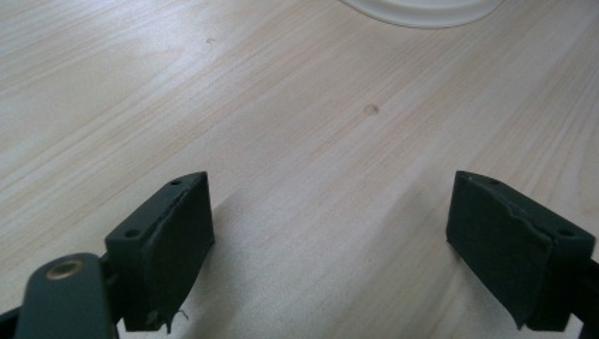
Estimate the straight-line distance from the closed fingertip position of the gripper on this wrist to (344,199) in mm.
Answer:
10

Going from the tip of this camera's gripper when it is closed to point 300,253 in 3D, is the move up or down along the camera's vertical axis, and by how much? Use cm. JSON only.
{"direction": "down", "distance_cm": 2.2}

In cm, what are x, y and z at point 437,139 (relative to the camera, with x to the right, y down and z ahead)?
(5.9, -1.3, 13.2)

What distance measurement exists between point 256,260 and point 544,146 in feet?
0.424

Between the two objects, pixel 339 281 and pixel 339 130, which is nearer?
pixel 339 281

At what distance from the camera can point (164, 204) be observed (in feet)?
0.236

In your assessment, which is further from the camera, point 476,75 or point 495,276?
point 476,75

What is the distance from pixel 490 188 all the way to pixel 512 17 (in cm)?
14.6

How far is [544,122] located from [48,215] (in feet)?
0.685

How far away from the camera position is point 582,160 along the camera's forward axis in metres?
0.127

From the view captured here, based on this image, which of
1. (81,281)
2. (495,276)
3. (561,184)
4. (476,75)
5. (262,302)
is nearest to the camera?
(81,281)

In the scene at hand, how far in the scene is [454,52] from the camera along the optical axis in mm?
156

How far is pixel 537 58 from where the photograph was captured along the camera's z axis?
155 millimetres

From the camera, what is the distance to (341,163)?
4.95 inches

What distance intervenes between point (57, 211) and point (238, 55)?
0.336 feet

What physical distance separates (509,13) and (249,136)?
0.163m

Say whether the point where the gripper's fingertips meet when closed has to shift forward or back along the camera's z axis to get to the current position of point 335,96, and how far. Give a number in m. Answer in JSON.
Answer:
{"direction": "forward", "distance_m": 0.028}

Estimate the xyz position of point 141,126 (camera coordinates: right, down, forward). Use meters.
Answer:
(-0.069, -0.019, 0.133)

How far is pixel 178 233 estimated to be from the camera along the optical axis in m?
0.073

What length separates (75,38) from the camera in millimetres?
159

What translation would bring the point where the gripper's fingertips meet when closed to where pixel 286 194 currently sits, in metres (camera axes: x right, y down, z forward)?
(-0.015, 0.002, 0.005)

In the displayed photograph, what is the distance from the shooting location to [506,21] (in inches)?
6.62

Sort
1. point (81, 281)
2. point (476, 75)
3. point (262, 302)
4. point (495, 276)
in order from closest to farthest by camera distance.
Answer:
point (81, 281)
point (495, 276)
point (262, 302)
point (476, 75)

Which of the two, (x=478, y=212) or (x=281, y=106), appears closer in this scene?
(x=478, y=212)

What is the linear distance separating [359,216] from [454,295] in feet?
0.132

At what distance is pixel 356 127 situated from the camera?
0.134m

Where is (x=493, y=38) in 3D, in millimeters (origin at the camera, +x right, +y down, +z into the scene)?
(103, -70, 161)
